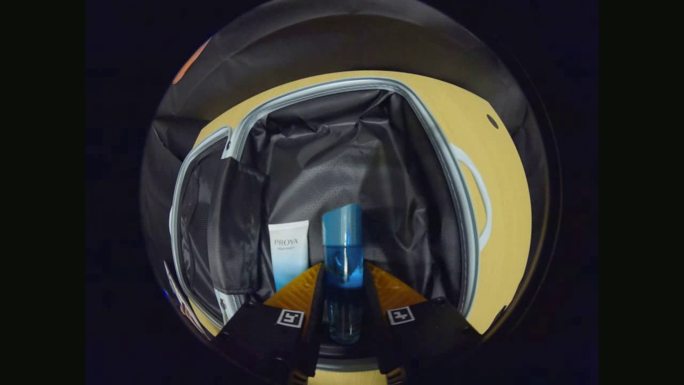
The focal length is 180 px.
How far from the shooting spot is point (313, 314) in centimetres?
7.7

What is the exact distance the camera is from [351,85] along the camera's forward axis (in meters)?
0.192

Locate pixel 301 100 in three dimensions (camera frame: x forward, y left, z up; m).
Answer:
(0.211, 0.056, 0.182)

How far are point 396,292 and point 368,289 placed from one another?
1.9 cm

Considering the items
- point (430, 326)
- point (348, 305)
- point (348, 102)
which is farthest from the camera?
point (348, 102)

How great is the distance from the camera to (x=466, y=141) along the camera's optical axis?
25.8 centimetres

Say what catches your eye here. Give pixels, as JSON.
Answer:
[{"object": "tall blue cap", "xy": [342, 226]}, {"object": "smooth yellow wooden counter", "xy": [507, 214]}]

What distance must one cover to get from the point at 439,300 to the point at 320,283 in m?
0.083

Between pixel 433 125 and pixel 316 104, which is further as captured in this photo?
pixel 316 104

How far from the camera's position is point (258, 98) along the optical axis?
33.1 cm

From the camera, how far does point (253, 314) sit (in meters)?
0.065

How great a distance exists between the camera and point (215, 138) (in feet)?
0.786

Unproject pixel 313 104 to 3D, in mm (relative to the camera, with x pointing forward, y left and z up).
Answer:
(216, 38, 176)

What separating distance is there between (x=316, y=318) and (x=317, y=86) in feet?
0.964

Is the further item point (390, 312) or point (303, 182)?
point (303, 182)

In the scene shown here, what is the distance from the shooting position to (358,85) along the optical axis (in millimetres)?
191

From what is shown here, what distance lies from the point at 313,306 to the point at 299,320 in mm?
20

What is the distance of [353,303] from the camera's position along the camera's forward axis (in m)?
0.121
